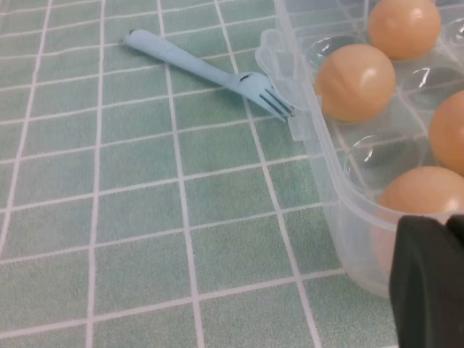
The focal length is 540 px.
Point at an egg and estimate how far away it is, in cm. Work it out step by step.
Position in the image: (405, 20)
Opposite edges: (368, 24), (440, 24)
Span in pixels = 440 - 368 = 72 px
Actual span ≈ 4.4 cm
Distance from the camera = focal length · actual span / span in pixels = 540 · 4.4 / 72 = 33.0 cm
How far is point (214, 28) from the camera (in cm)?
42.2
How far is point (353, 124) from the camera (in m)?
0.32
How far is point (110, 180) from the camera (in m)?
0.31
